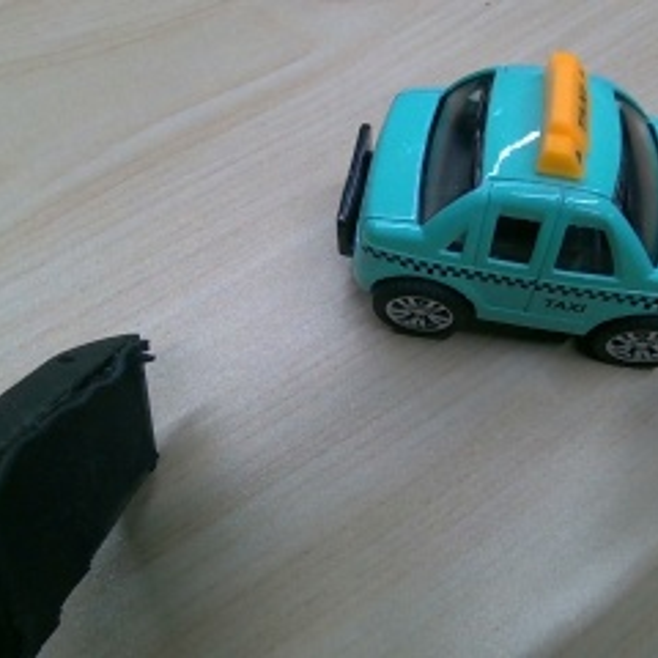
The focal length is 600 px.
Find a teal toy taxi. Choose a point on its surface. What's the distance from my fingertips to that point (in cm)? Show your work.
Where the fingertips would meet: pixel (429, 368), depth ≈ 11.4 cm
Teal toy taxi: pixel (546, 212), depth ≈ 8.6 cm
Forward = object depth - fingertip depth = 8.6 - 11.4 = -2.8 cm
Right of the fingertips ≈ 1.5 cm
Down from the fingertips ≈ -2.4 cm
Total distance = √(forward² + right² + down²) = √((-2.8)² + 1.5² + (-2.4)²) = 4.0 cm
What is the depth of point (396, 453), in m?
0.099
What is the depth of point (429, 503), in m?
0.096
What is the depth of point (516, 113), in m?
0.091
